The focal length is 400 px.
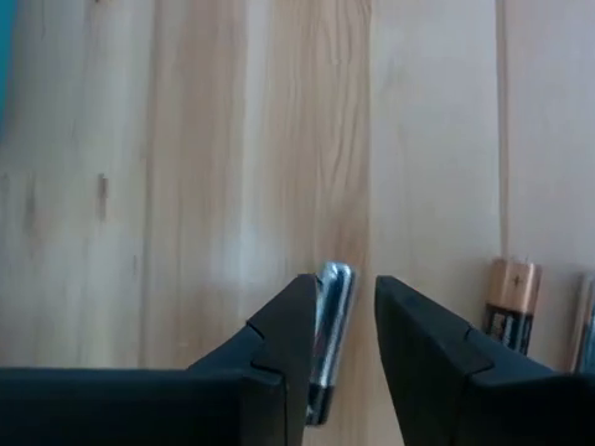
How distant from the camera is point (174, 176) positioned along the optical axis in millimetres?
141

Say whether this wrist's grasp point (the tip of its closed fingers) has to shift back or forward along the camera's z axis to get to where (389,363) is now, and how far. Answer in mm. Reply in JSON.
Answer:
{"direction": "back", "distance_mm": 18}

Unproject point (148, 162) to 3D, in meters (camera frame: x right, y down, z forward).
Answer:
(-0.052, -0.021, 0.142)

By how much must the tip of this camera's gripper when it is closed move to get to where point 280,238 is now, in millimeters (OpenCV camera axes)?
(-19, -15, 27)

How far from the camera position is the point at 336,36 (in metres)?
0.142

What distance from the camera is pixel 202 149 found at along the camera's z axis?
141 millimetres

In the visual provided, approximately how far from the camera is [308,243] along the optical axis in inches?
5.32

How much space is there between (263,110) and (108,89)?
57 mm

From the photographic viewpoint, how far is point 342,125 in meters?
0.138

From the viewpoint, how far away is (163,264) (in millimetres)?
138

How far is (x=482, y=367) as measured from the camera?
5.9cm

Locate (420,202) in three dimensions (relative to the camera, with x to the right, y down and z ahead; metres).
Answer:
(0.041, -0.007, 0.134)

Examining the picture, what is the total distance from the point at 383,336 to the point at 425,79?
0.091 meters

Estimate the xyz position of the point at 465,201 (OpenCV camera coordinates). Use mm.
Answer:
(56, -7, 132)

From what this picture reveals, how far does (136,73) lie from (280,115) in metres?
0.055

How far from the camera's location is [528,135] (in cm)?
13.3

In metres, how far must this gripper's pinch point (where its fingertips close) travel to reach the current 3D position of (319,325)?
0.019

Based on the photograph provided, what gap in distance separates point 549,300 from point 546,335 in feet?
0.037

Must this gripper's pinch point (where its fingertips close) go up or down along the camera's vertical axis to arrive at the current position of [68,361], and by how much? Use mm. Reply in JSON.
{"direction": "down", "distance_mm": 27}

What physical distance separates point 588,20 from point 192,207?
5.96 inches

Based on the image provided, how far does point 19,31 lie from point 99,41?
0.031m

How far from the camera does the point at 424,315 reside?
0.078 meters
